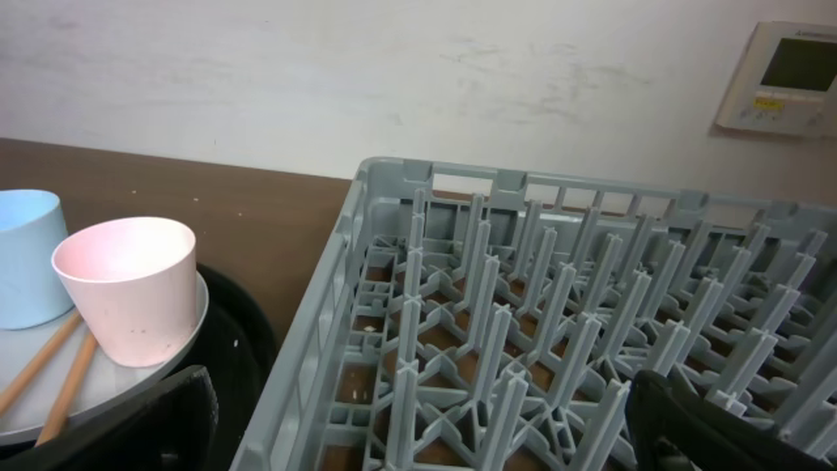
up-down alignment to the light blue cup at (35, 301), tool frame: 10 cm down
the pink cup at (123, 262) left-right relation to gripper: left
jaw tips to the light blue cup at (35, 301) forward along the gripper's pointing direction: 18 cm
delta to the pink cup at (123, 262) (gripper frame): 20 cm left, then 7 cm down, then 18 cm forward
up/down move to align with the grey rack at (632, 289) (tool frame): 9 cm down
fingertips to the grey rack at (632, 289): 26 cm
